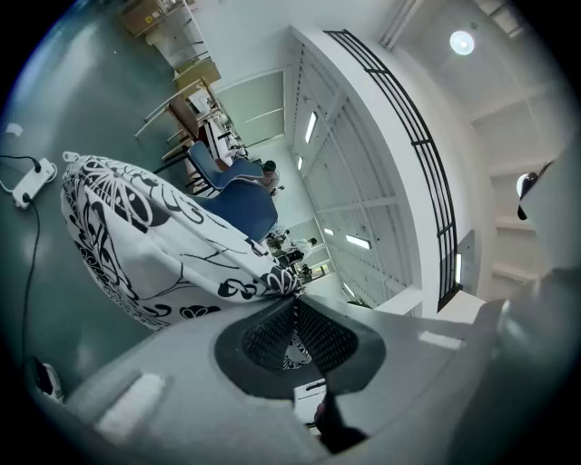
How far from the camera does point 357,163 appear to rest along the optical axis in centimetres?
244.8

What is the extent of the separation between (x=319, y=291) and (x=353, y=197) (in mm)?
4336

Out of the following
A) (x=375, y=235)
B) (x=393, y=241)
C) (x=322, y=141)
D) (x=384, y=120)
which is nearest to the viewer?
(x=384, y=120)

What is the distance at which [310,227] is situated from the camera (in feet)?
18.459

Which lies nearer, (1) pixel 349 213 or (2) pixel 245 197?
(2) pixel 245 197

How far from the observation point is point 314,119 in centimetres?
251.1

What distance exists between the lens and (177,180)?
3.563ft

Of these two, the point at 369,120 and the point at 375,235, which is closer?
the point at 369,120

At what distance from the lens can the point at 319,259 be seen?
5623mm

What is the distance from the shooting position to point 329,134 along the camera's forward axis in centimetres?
289.3

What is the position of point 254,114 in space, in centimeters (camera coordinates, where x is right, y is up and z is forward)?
(-120.0, 371.3, 360.3)

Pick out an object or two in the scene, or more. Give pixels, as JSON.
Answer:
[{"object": "fabric", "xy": [153, 244]}]

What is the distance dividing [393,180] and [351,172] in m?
1.419

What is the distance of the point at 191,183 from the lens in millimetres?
1185

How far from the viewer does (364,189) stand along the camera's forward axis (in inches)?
101.95

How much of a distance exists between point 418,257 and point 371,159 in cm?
170.6

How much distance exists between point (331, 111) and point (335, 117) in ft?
0.821

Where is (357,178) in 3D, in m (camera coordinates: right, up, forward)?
(1.399, 1.096, 2.682)
